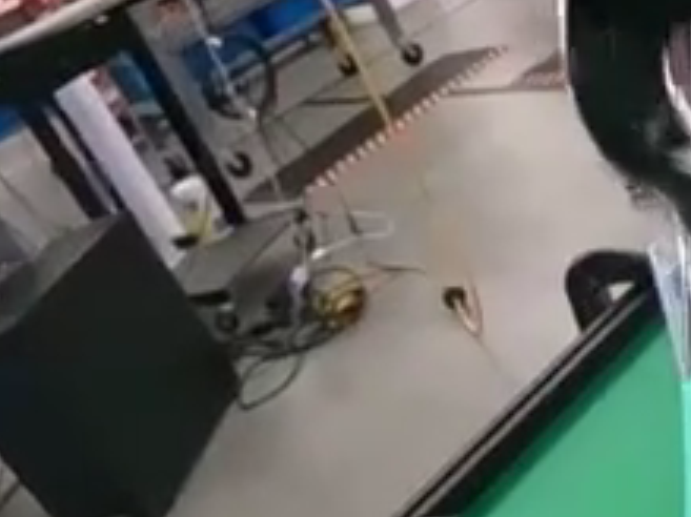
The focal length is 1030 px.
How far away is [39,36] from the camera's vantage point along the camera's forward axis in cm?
366.4

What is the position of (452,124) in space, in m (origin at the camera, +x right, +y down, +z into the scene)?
(0.493, -0.596, 4.705)

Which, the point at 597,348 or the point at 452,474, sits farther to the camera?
the point at 597,348

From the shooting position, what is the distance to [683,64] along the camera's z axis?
0.497ft

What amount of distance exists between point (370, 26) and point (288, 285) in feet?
7.896

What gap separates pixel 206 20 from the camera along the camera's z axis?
379.4 cm

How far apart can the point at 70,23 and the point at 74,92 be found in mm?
326

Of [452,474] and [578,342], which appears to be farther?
[578,342]

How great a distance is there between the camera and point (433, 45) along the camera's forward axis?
5.777m

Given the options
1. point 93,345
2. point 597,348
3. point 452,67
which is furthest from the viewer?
point 452,67

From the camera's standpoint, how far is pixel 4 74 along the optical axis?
3.664m

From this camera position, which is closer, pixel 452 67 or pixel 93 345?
pixel 93 345

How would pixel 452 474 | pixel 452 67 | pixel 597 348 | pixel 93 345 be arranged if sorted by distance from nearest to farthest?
pixel 452 474 → pixel 597 348 → pixel 93 345 → pixel 452 67

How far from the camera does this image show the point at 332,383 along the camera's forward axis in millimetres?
3021

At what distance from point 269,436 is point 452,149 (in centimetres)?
188.4

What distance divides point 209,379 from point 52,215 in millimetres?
1102

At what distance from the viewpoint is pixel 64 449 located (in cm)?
269.1

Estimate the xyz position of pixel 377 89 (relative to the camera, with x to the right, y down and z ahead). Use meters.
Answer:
(0.184, -0.829, 5.341)

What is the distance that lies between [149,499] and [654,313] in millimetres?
2307

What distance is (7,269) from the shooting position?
118.37 inches

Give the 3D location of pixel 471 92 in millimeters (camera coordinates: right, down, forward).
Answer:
(608, -777, 4953)

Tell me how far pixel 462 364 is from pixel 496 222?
895 millimetres

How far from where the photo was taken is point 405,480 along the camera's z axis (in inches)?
93.06
